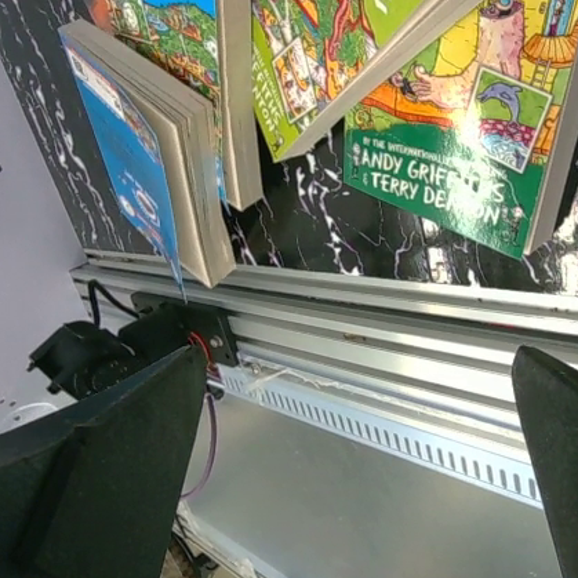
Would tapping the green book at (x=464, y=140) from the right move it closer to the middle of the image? yes
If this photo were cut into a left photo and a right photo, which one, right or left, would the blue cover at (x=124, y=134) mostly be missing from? right
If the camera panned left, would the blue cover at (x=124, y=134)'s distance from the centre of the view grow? no
